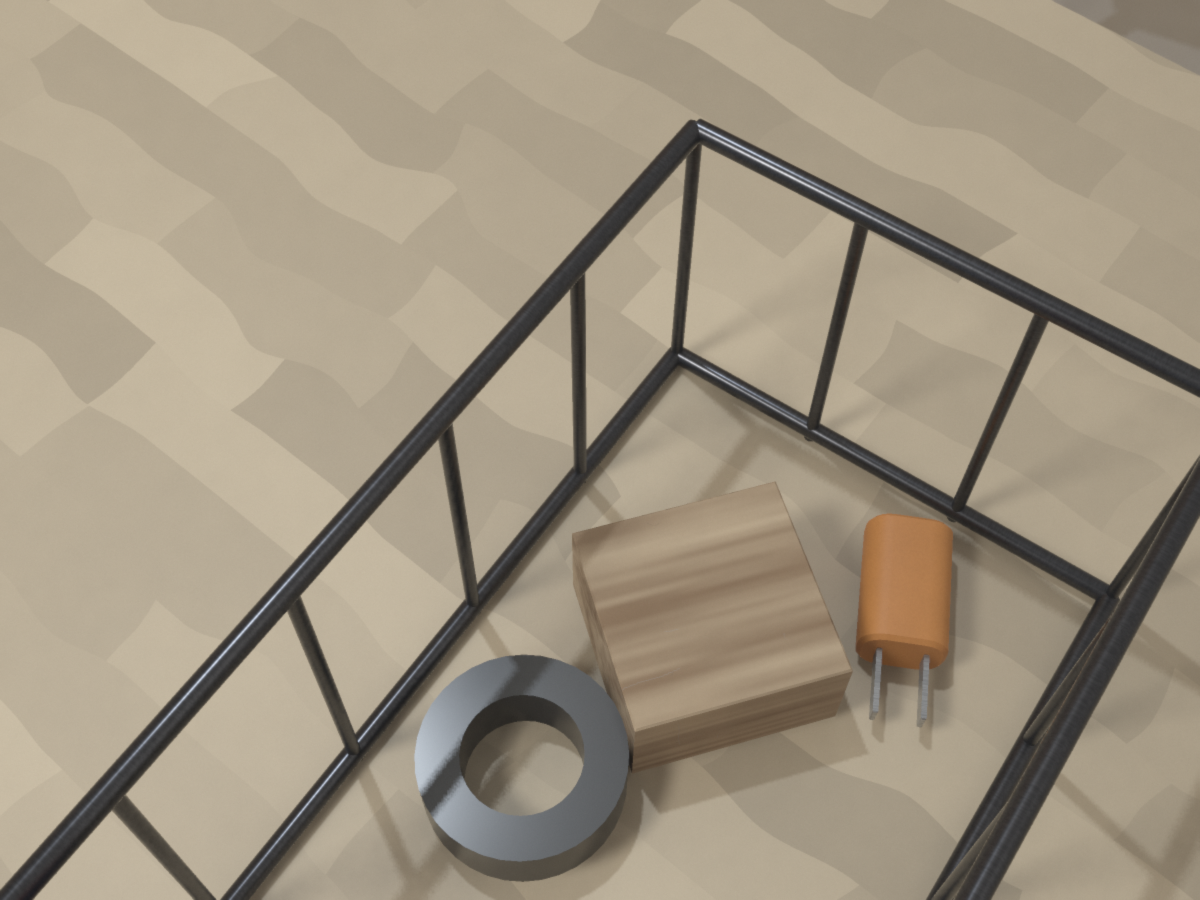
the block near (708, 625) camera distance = 376 mm
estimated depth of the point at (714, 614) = 378 mm
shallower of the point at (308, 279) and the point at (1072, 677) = The point at (1072, 677)
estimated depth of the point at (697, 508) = 394 mm
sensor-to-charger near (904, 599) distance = 396 mm
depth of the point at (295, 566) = 303 mm
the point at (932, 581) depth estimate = 399 mm
